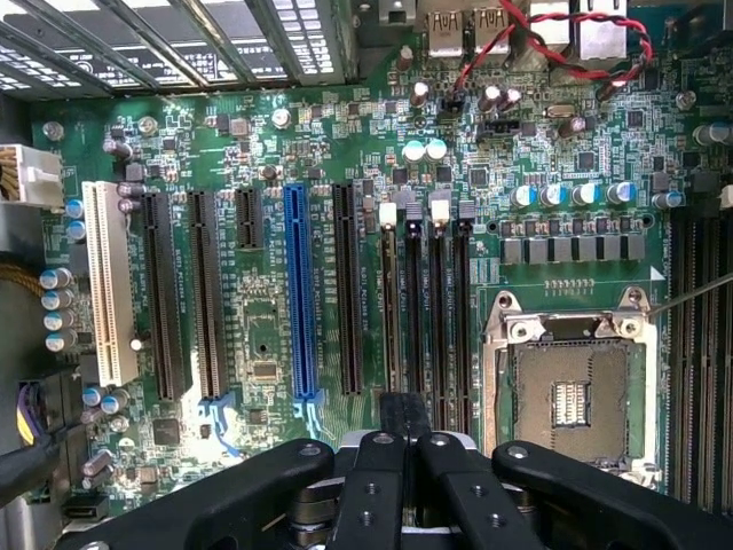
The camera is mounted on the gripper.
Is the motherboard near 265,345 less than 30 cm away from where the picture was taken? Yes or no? yes
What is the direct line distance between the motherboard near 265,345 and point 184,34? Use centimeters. 13.6
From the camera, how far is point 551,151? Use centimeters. 19.2
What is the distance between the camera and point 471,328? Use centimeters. 19.8
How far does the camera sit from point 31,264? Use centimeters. 19.7
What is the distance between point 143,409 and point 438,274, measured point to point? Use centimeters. 14.8
